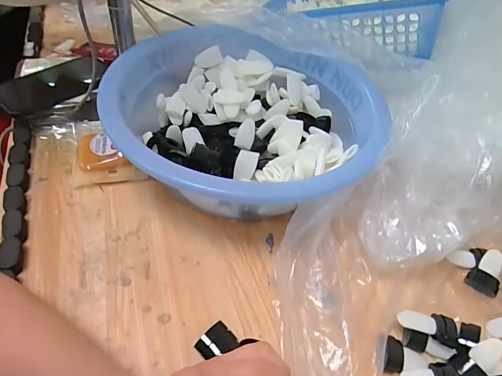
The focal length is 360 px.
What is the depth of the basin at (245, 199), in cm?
47.0
